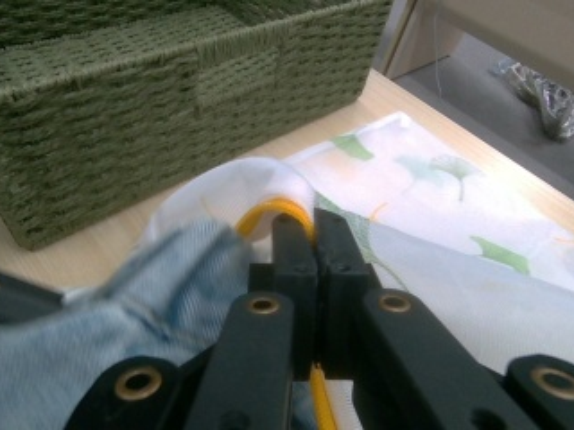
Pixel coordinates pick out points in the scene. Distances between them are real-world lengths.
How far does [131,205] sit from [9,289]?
7.94 inches

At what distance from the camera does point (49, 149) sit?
0.23 meters

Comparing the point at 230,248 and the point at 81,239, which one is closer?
the point at 230,248

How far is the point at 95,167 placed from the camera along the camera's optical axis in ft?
0.85

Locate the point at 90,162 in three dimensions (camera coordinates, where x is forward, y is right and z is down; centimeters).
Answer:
(25.6, -13.2, -3.6)

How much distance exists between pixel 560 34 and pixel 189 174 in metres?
1.45

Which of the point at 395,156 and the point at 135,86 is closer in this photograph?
the point at 135,86

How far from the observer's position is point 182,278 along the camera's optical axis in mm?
118

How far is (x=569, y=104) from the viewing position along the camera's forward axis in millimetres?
1750

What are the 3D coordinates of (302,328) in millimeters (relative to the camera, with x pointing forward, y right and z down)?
(80, 3, 23)

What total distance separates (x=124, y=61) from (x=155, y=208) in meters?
0.12

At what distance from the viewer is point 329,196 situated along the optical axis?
35.8 cm

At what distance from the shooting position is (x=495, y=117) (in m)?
1.79

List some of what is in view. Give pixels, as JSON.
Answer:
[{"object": "denim", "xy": [106, 303]}, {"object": "white mesh", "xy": [463, 260]}]

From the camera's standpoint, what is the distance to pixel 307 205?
0.431 ft

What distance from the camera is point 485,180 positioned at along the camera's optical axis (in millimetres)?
414

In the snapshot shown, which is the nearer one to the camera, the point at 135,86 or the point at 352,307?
the point at 352,307

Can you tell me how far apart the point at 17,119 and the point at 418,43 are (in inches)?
73.14
